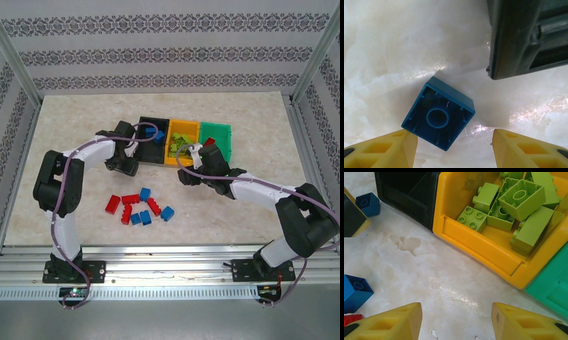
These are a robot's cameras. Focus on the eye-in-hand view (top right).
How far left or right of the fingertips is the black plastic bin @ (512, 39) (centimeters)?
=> right 1.6 centimeters
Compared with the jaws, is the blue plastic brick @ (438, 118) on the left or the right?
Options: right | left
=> left
